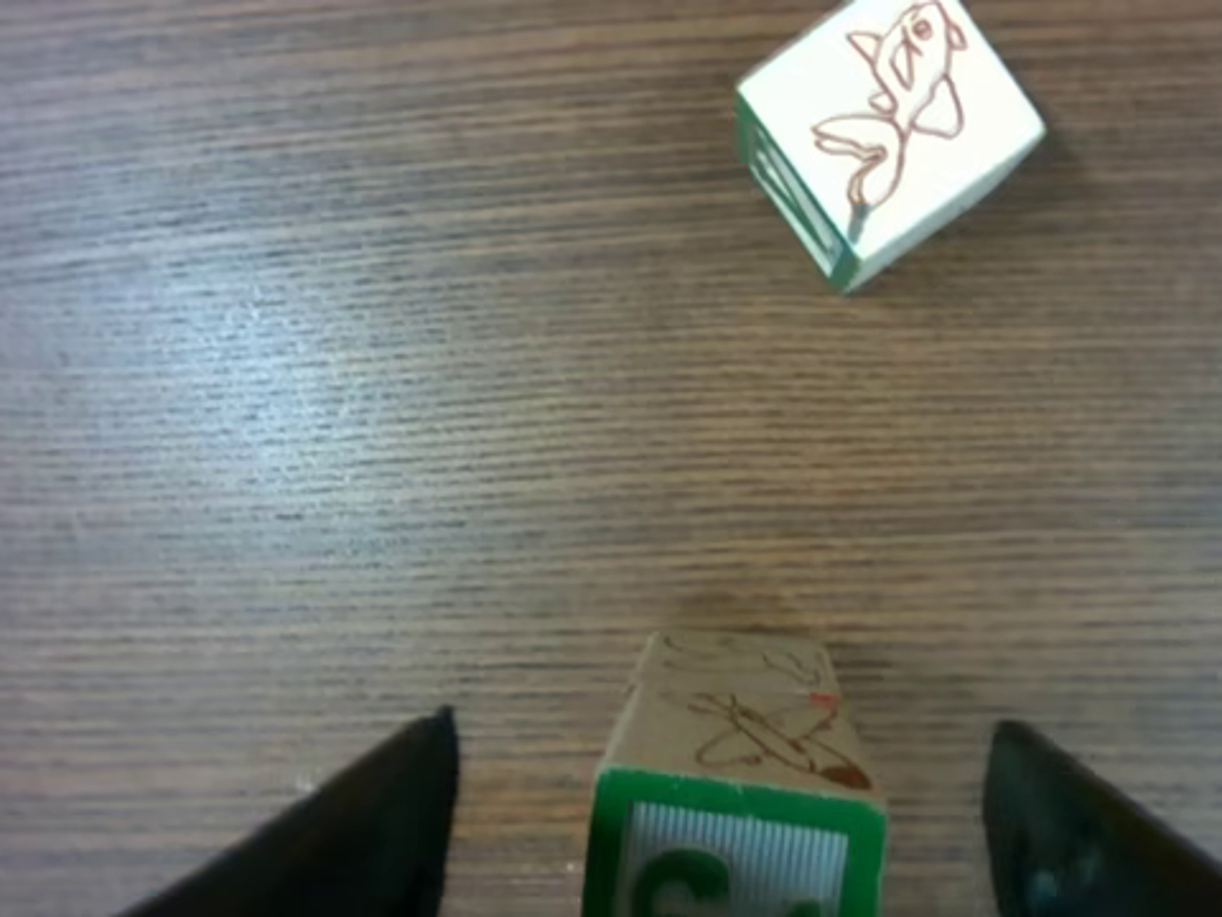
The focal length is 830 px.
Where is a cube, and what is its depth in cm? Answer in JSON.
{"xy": [737, 831], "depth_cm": 8.4}
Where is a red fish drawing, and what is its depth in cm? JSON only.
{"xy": [912, 52], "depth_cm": 10.9}
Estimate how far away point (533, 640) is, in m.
0.15
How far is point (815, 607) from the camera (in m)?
0.14
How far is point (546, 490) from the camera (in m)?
0.14
